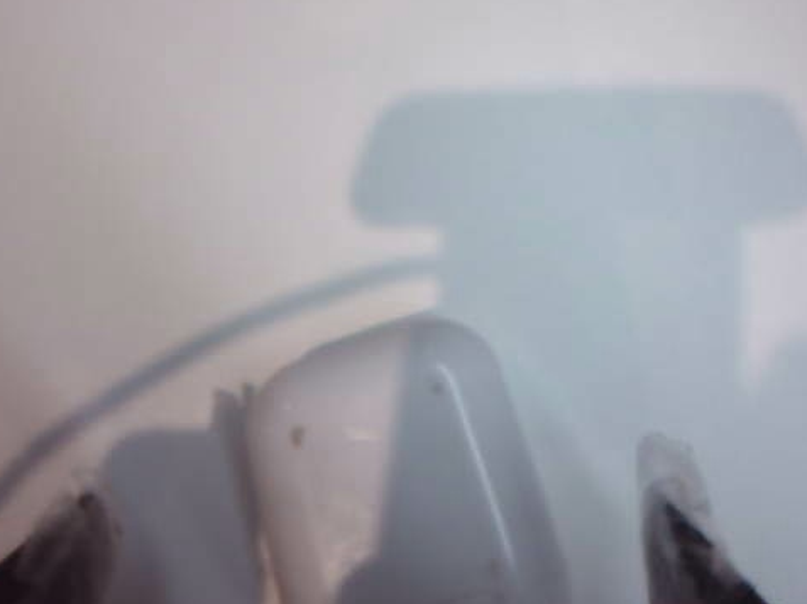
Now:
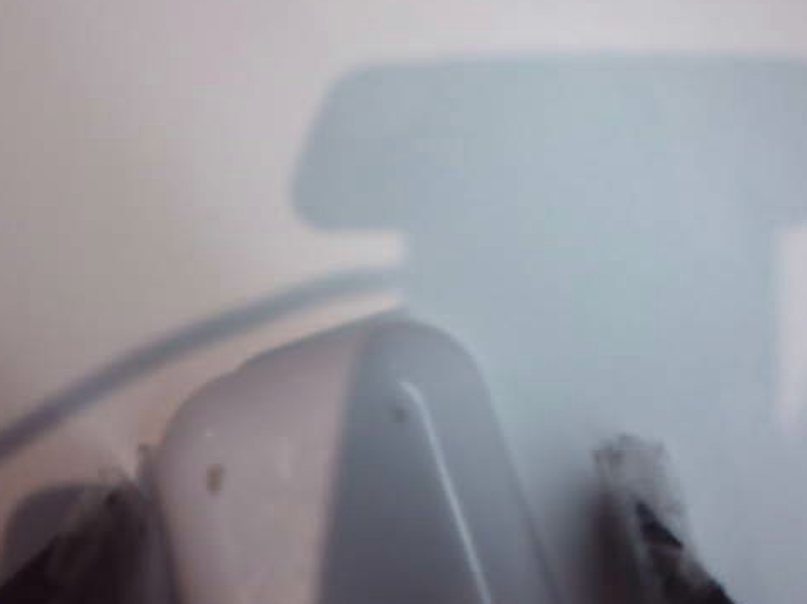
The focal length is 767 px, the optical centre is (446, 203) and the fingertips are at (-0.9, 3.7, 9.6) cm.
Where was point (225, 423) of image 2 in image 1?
[305, 394]
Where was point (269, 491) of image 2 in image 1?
[340, 447]
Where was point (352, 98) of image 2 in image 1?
[398, 124]
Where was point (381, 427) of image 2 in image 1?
[424, 399]
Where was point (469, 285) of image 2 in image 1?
[492, 279]
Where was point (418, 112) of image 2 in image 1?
[452, 135]
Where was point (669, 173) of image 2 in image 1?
[655, 191]
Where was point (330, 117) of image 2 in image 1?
[380, 139]
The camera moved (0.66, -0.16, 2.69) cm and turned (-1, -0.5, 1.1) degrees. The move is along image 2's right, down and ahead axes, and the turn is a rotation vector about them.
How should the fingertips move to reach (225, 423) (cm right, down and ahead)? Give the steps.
Same point in image 1: (305, 394)
Lens distortion: small
Without the rotation = (305, 394) rotated by (1, 0.5, -1.1) degrees = (316, 382)
Shift in x = 316 - 225 = 91 px
Pixels from centre = 316 - 446 = -130 px
Depth = (focal length × move right - pixels from centre × move ahead) / shift = (767 × 0.66 - (-130) × 2.69) / 91 = (506.22 - (-349.7)) / 91 = 855.92 / 91 = 9.4 cm
Right of the camera = (x - centre x) × depth / focal length = (225 - 446) × 9.4 / 767 = -2.7 cm
Down from the camera = (y - centre y) × depth / focal length = (423 - 203) × 9.4 / 767 = 2.7 cm
Offset = (right, down, depth) - fingertips = (-2.7, 2.7, 9.4) - (-0.9, 3.7, 9.6) = (-1.8, -1.0, -0.2) cm
Between the fingers? yes
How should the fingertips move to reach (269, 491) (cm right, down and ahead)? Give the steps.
Same point in image 1: (340, 447)
Lens distortion: small
Without the rotation = (340, 447) rotated by (1, 0.5, -1.1) degrees = (352, 434)
Shift in x = 352 - 269 = 83 px
Pixels from centre = 352 - 446 = -94 px
Depth = (focal length × move right - pixels from centre × move ahead) / shift = (767 × 0.66 - (-94) × 2.69) / 83 = (506.22 - (-252.86)) / 83 = 759.08 / 83 = 9.1 cm
Right of the camera = (x - centre x) × depth / focal length = (269 - 446) × 9.1 / 767 = -2.1 cm
Down from the camera = (y - centre y) × depth / focal length = (491 - 203) × 9.1 / 767 = 3.4 cm
Offset = (right, down, depth) - fingertips = (-2.1, 3.4, 9.1) - (-0.9, 3.7, 9.6) = (-1.2, -0.3, -0.5) cm
Between the fingers? yes
